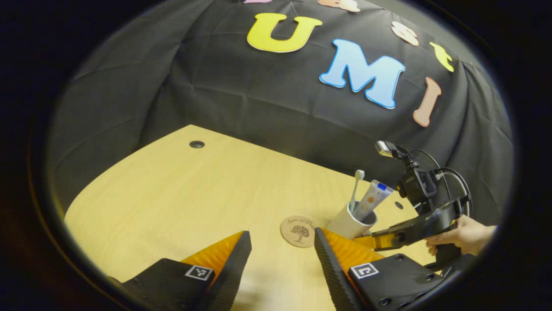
What's the distance to the spot at pixel (200, 266) from the camera position?
(A) 0.049 m
(B) 0.070 m
B
quick check: the spot at pixel (301, 244) or the spot at pixel (294, 132) closer to cam?
(A) the spot at pixel (301, 244)
(B) the spot at pixel (294, 132)
A
What depth does the camera see the spot at pixel (203, 142) at?
(A) 0.601 m
(B) 0.197 m
(C) 0.286 m
(D) 0.414 m
A
